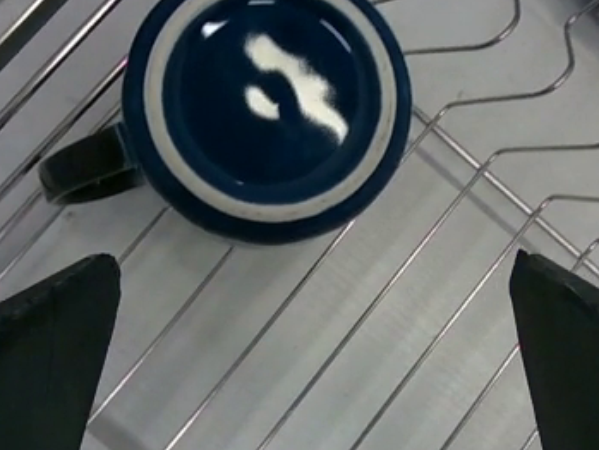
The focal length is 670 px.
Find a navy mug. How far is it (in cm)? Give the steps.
Pixel: (263, 122)
Endpoints: (126, 71), (407, 130)
Size in pixels = sqrt((407 - 126)^2 + (130 - 71)^2) = 287 px
Real size: about 7.8 cm
Distance from the camera = focal length * real size / size in pixels = 670 * 7.8 / 287 = 18.2 cm
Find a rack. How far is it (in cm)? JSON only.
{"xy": [313, 426], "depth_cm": 28.7}
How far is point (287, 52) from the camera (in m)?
0.19
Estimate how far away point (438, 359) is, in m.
0.30
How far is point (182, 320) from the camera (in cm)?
28.1
